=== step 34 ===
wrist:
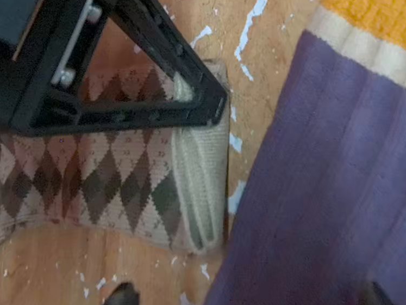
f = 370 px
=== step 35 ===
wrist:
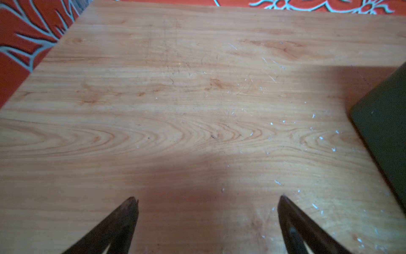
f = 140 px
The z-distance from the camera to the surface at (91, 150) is 0.17 meters.
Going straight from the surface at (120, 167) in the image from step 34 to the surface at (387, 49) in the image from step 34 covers 0.15 meters.
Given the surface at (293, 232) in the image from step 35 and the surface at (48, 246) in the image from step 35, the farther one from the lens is the surface at (48, 246) in the image from step 35.
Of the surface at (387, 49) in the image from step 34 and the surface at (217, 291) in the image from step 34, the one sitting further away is the surface at (217, 291) in the image from step 34.
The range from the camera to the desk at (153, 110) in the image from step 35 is 0.20 meters.
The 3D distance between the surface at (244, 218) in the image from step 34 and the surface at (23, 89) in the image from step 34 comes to 0.09 meters.
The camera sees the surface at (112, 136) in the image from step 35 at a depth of 0.18 meters.
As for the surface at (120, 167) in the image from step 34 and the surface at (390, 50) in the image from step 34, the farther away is the surface at (120, 167) in the image from step 34.
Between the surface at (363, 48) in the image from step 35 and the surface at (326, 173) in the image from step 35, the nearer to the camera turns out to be the surface at (326, 173) in the image from step 35.
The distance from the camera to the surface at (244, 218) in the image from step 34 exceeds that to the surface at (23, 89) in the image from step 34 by 0.05 meters.
